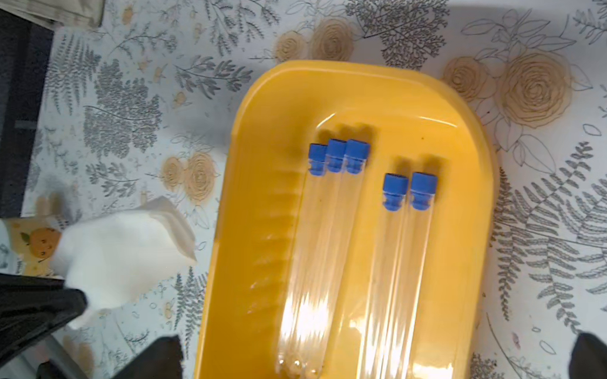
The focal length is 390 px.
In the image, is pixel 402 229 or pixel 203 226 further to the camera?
pixel 203 226

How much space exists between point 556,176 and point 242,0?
28.4 cm

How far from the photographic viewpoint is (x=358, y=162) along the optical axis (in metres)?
0.256

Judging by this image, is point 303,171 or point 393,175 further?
point 303,171

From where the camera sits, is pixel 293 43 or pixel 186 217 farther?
pixel 186 217

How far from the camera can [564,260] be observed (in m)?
0.194

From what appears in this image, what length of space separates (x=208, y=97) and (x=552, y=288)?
30.9 cm

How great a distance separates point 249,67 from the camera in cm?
34.1

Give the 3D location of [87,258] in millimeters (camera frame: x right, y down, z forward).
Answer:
(-107, 30, 229)

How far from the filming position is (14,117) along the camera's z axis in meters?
0.646

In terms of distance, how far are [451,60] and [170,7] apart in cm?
30.7

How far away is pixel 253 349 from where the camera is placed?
0.987 ft

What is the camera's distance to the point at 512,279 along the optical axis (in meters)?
0.211

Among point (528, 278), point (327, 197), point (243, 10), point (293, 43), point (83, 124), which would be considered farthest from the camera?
point (83, 124)

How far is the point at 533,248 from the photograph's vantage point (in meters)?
0.203

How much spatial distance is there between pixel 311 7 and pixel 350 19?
0.129 feet

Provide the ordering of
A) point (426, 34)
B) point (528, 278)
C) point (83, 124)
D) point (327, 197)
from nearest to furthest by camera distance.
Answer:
point (528, 278), point (426, 34), point (327, 197), point (83, 124)

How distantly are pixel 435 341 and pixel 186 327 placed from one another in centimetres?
24.2

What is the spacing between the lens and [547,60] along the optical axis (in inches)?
7.56

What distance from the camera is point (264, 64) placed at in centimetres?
32.9

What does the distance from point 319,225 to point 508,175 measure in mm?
134

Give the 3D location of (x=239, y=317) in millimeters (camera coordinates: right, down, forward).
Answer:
(-39, 78, 288)

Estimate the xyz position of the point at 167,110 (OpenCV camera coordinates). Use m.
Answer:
(-0.131, -0.076, 0.414)
